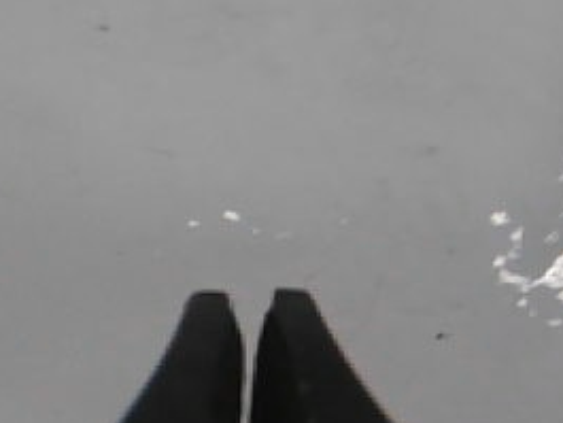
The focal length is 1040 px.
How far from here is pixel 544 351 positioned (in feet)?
0.87

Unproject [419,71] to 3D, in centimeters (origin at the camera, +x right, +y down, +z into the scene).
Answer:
(3.3, -3.3, 24.7)

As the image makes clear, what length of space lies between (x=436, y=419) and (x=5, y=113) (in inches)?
4.86

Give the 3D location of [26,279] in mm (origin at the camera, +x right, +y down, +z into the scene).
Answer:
(-53, 14, 221)

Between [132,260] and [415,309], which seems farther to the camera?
[415,309]

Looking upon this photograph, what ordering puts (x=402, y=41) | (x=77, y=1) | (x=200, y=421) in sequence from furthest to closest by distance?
(x=402, y=41)
(x=77, y=1)
(x=200, y=421)

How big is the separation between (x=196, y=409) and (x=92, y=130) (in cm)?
14.1

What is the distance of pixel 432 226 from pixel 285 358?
6.20 inches

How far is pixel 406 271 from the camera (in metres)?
0.25

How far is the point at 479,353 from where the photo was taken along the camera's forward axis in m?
0.26

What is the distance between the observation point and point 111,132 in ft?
0.73

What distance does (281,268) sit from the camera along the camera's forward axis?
240 millimetres

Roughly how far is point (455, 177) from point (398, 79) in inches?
1.09

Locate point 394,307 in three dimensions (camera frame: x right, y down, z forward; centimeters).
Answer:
(2.6, 2.2, 25.0)

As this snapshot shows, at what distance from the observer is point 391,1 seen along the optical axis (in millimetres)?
243

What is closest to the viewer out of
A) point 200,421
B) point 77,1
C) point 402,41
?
point 200,421

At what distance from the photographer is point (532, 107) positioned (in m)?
0.26

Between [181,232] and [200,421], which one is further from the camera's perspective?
[181,232]

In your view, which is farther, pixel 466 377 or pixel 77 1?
pixel 466 377

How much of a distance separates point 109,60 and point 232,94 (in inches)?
1.13

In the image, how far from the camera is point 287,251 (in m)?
0.24

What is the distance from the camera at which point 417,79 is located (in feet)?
0.81

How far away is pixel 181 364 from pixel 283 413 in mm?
11
